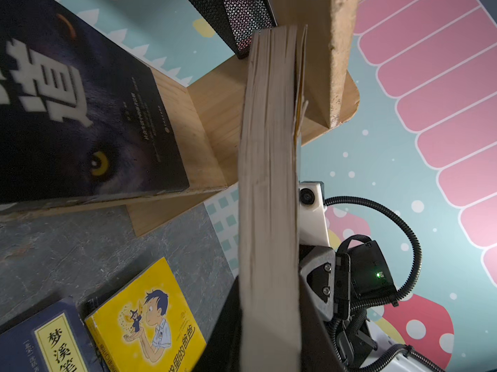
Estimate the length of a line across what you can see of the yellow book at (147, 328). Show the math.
Physical span ≈ 14.9 cm
Endpoints: (101, 352), (188, 308)
Span in pixels = √((188 − 101)² + (352 − 308)²) = 97 px
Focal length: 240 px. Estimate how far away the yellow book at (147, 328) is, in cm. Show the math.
Distance = focal length × physical span ÷ span in pixels = 240 × 14.9 ÷ 97 = 36.9 cm
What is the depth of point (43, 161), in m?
0.133
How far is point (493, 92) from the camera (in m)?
0.606
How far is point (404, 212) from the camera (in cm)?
64.3
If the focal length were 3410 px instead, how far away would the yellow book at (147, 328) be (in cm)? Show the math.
Distance = focal length × physical span ÷ span in pixels = 3410 × 14.9 ÷ 97 = 523.8 cm
